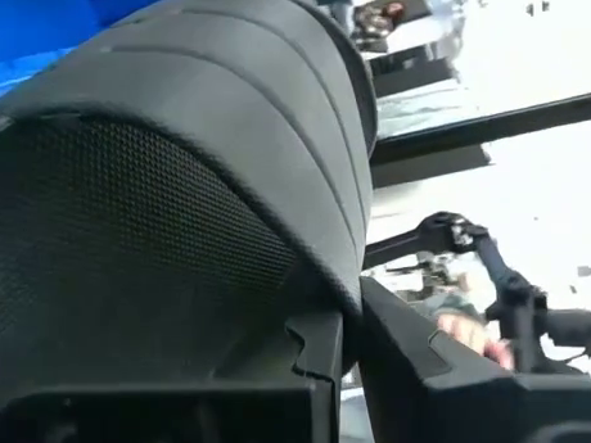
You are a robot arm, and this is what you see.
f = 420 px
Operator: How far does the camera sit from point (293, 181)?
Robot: 92 mm
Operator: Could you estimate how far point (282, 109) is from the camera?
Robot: 96 mm
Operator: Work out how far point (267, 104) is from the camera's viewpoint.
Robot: 94 mm
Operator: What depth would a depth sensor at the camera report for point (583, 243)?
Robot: 3261 mm
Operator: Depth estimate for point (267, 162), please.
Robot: 88 mm
